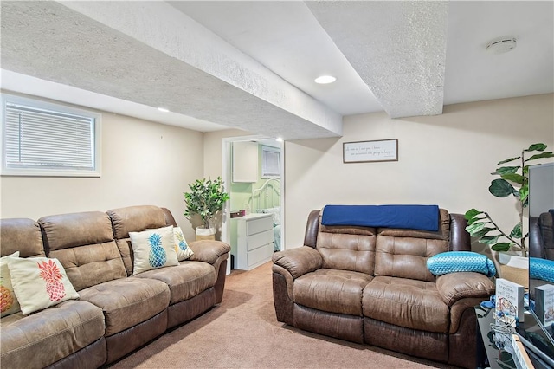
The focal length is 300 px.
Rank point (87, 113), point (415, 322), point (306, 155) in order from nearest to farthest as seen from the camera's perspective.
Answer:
point (415, 322) < point (87, 113) < point (306, 155)

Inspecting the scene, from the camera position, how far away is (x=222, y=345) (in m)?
2.55

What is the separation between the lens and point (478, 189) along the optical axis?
308 centimetres

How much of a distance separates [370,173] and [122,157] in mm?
2991

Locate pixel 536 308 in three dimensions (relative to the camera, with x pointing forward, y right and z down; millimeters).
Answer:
(1473, 1258, 603)

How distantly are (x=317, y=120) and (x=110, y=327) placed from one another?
2.50m

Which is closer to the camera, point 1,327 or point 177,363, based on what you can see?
point 1,327

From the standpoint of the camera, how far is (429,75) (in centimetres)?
199

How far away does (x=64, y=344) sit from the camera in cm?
193

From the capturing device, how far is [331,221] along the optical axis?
3.40 m

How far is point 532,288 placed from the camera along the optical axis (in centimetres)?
152

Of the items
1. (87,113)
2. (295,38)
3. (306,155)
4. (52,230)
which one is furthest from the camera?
(306,155)

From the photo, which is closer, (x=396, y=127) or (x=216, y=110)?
(x=216, y=110)

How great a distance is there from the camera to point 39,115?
297cm

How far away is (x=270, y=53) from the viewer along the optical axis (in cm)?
196

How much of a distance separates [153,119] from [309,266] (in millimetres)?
2754

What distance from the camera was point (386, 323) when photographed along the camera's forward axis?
239 centimetres

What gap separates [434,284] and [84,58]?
3.02m

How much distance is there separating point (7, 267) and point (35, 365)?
2.66 ft

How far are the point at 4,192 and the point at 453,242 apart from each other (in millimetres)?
4108

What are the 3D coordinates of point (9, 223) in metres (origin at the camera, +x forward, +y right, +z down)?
(2.46, -2.16, 0.31)

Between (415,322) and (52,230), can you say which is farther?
(52,230)

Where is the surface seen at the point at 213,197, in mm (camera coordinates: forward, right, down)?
(4352, -912, 192)
